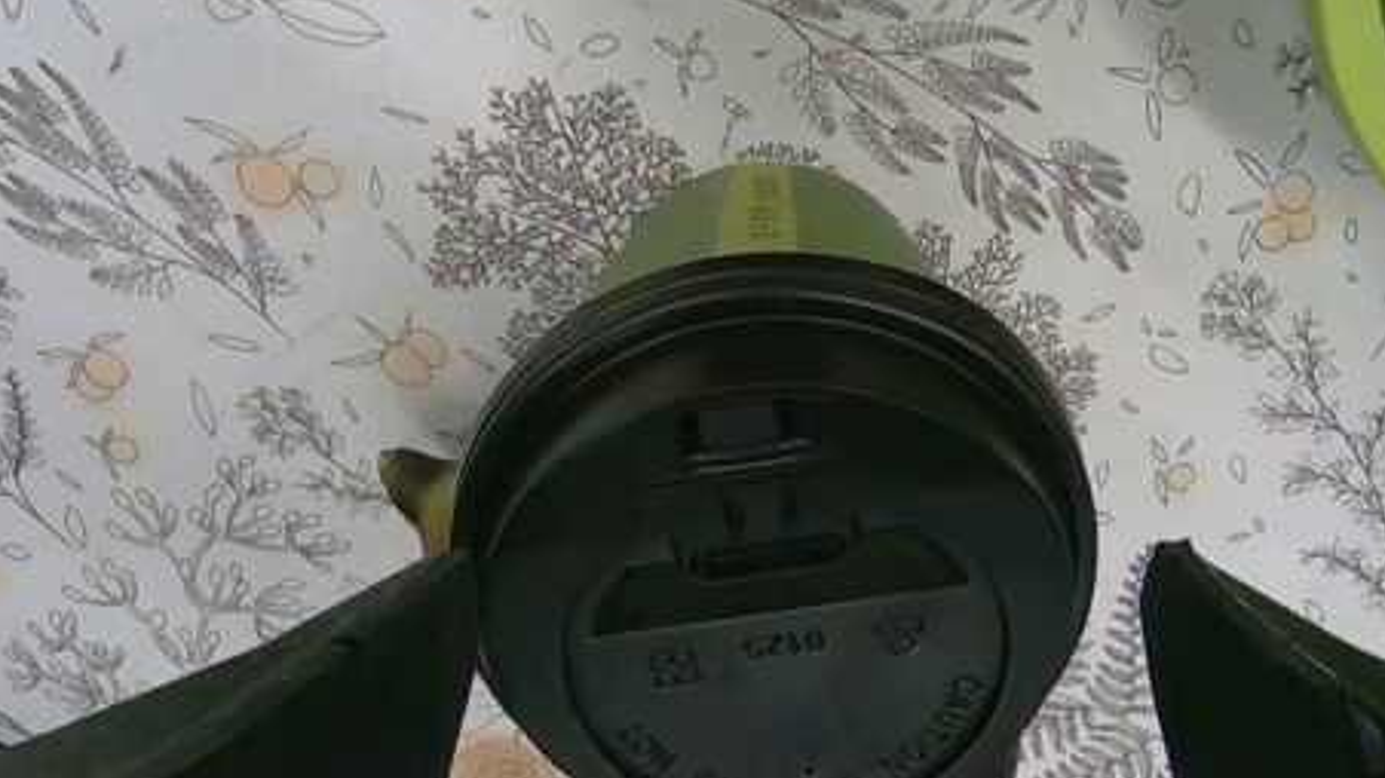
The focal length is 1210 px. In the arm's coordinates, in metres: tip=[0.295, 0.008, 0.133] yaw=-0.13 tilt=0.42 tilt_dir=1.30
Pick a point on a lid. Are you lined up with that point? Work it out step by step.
Lid: pixel (776, 509)
Where the gripper would land: (811, 578)
Offset right in the image: about -0.003 m
Offset up in the image: about 0.011 m
Image right, in the arm's axes = (cos(yaw), sin(yaw)) = (cos(-0.13), sin(-0.13)) = (0.992, -0.130)
Image up, in the arm's axes = (-sin(yaw), cos(yaw)) = (0.130, 0.992)
Move = offset right * image right + offset up * image up = -0.003 * (0.992, -0.130) + 0.011 * (0.130, 0.992) = (-0.002, 0.011) m
Target = tip + move = (0.295, 0.008) + (-0.002, 0.011) = (0.293, 0.019) m
Length of the move = sqrt((-0.002)^2 + 0.011^2) = 0.011 m
Lined up (within 0.02 m)? 0.011 < 0.02, so yes
